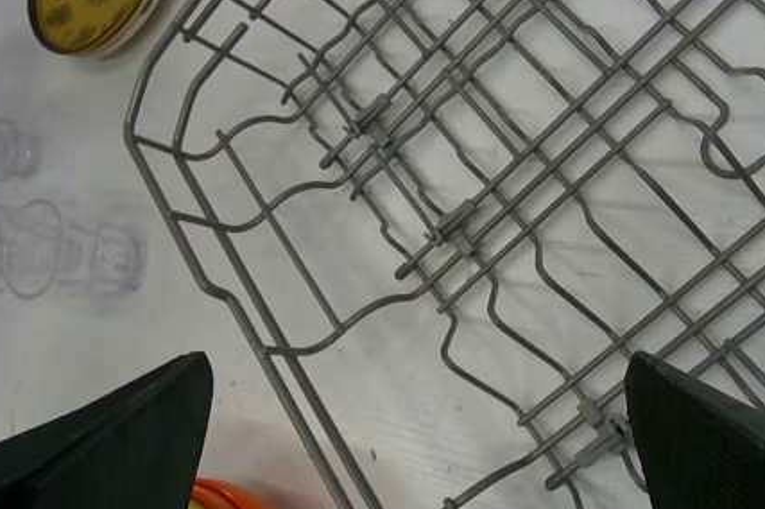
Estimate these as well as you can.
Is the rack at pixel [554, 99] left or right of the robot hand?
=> right
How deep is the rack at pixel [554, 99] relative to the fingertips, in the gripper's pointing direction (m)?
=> 0.205 m
